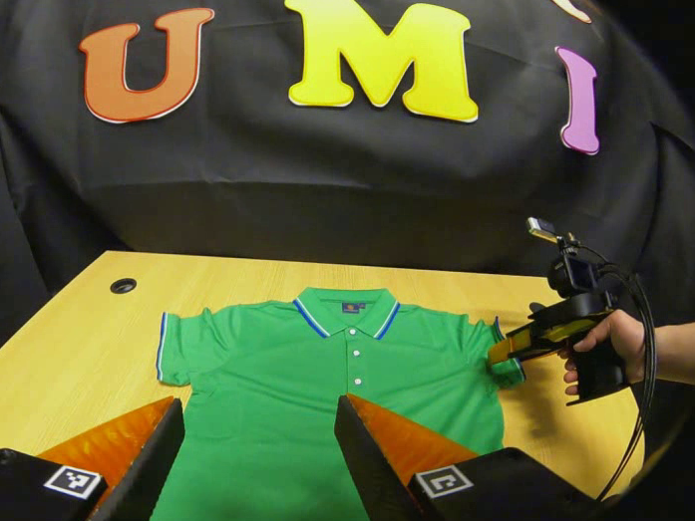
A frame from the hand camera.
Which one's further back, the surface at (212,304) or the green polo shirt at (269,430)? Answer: surface at (212,304)
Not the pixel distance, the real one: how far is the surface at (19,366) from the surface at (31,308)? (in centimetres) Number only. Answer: 39.5
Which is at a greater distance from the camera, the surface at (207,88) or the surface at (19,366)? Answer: surface at (207,88)
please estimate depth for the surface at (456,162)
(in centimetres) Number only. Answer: 53.5
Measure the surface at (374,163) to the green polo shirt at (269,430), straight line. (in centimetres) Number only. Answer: 47.6
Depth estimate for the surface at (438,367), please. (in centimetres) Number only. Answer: 38.9
